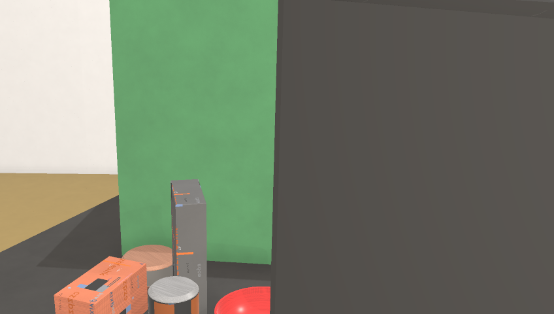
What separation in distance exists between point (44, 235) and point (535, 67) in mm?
954

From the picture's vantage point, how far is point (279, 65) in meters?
0.528

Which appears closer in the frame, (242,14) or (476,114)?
(476,114)

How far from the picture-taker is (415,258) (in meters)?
0.423

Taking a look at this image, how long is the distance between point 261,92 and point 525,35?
2.014 feet

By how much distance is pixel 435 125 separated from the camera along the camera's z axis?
391mm

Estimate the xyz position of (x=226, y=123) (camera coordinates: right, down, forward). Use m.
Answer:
(-0.077, -0.050, 0.941)

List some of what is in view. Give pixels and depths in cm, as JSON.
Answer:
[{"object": "box", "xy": [106, 290], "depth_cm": 76.7}]

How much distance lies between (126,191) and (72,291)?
0.251m

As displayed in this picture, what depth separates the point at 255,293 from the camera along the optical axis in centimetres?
84.7

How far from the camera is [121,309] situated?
0.792m

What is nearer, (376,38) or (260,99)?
(376,38)

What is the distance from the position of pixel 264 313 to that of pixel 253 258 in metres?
0.170

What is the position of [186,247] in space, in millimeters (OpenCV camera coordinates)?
(-114, 114, 783)

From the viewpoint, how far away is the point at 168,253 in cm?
95.2

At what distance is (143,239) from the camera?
100.8cm

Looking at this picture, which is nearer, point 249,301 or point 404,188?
point 404,188

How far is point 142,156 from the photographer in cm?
96.7
